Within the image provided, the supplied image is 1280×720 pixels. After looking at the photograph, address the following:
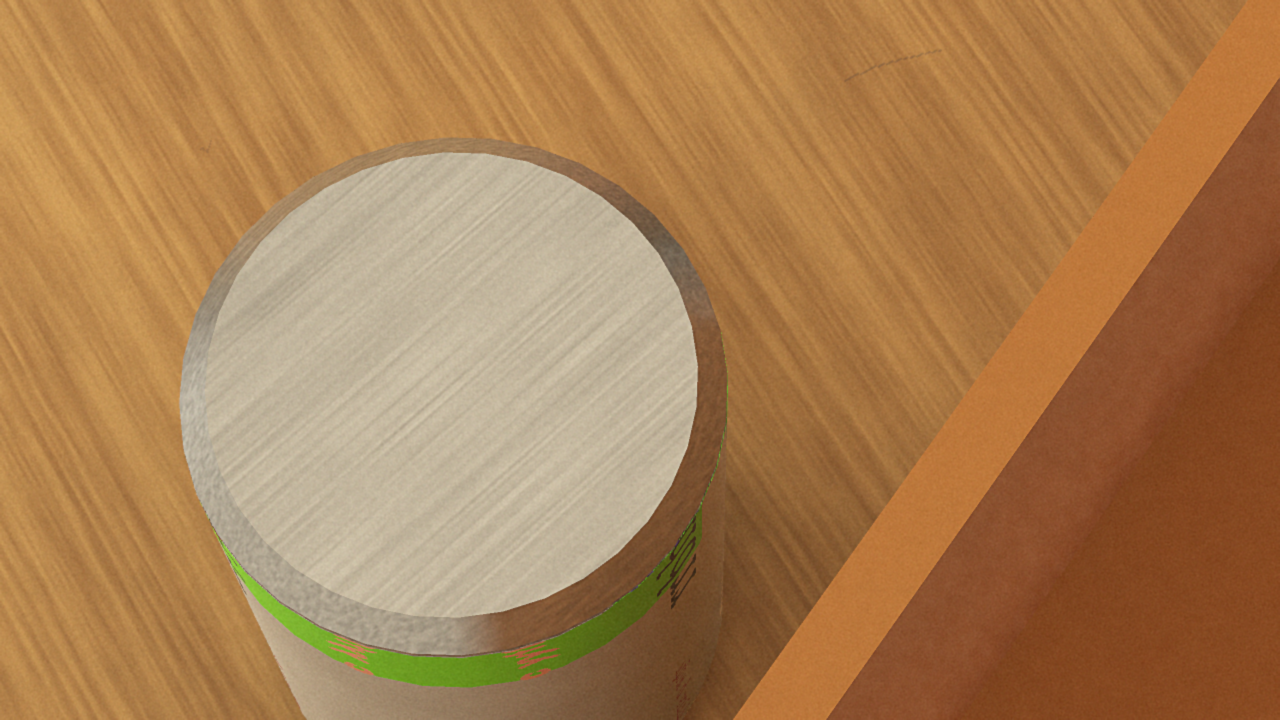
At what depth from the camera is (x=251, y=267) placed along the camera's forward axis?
445mm

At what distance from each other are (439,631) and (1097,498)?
0.13m

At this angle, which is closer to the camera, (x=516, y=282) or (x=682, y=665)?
(x=516, y=282)

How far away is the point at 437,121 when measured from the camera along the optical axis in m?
0.57

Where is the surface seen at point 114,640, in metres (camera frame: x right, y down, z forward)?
(-0.087, 0.046, 0.541)

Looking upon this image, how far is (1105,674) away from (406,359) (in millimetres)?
151

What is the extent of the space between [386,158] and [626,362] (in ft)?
0.15

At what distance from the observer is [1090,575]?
0.54 meters

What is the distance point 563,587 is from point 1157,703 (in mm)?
141

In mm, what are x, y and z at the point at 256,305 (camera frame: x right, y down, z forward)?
(-52, -7, 443)

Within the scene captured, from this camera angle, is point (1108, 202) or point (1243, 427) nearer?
point (1108, 202)

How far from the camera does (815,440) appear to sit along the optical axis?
0.55 meters

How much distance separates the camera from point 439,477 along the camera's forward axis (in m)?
0.43

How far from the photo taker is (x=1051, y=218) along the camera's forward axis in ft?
1.85

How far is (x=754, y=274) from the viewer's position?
561mm

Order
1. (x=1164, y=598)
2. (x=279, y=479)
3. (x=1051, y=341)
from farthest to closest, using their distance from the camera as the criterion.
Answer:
(x=1164, y=598)
(x=279, y=479)
(x=1051, y=341)

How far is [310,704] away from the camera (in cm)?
50.1
